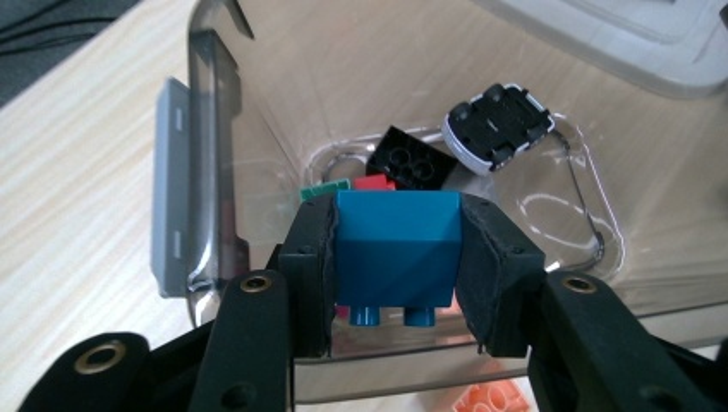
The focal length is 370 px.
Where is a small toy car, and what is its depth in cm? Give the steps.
Pixel: (498, 127)
Edge pixels: (477, 97), (514, 153)
Size in the image = sqrt((514 - 477)**2 + (153 - 97)**2) = 67 px
Actual size ~ 4.0 cm
Depth = focal length * actual size / size in the image = 370 * 4.0 / 67 = 22.1 cm
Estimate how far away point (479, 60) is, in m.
0.284
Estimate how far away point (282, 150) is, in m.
0.214
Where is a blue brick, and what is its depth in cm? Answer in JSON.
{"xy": [397, 249], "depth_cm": 9.7}
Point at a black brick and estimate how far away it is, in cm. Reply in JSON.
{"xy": [411, 160], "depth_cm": 23.3}
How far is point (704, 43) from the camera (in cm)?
27.6
